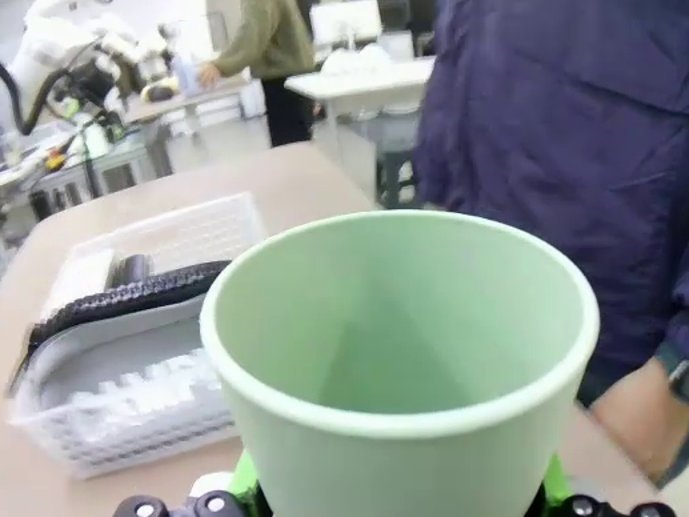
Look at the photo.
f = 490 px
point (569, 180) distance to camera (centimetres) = 34
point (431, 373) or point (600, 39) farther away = point (600, 39)
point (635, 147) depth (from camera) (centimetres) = 29
